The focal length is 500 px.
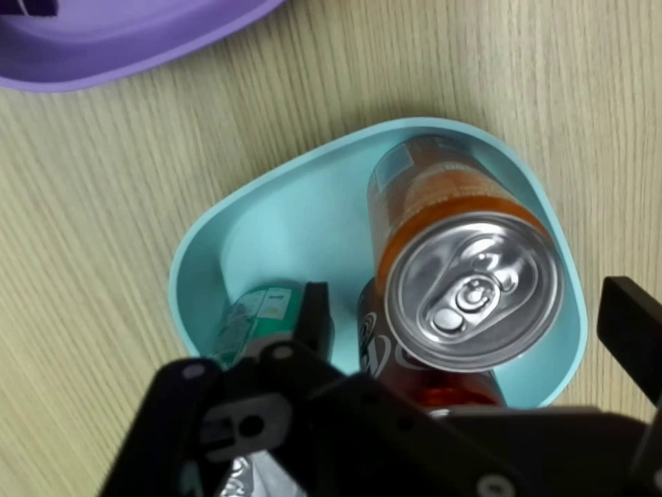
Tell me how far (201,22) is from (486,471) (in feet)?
0.649

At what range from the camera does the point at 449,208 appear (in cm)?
14.4

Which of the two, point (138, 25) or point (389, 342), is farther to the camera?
point (138, 25)

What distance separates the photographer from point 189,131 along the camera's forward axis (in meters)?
0.239

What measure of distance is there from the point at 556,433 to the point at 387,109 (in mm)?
174

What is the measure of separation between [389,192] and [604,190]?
130mm

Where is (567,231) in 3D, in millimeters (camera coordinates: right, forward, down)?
(122, 252, -9)

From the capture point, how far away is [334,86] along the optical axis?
0.742ft

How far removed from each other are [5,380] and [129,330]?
85 mm

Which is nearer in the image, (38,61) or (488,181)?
(488,181)

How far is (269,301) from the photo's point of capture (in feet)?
0.808

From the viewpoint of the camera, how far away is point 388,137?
0.731 feet

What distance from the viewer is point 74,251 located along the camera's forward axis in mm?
268

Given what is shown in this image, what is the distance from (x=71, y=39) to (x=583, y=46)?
0.724 ft

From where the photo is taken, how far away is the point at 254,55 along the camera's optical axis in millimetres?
222

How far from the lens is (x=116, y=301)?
0.281 meters

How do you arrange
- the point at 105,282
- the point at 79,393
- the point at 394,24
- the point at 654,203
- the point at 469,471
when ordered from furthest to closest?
the point at 79,393 → the point at 105,282 → the point at 654,203 → the point at 394,24 → the point at 469,471

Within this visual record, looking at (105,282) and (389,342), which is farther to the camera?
(105,282)

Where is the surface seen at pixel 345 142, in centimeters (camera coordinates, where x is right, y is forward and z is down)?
(0.6, 20.6, -4.4)

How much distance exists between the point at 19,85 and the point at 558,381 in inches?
10.97

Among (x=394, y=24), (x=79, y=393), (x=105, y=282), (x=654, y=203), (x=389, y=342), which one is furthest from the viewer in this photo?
(x=79, y=393)

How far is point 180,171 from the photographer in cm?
24.7

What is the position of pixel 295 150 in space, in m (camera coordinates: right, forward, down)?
(-0.017, 0.240, -0.046)
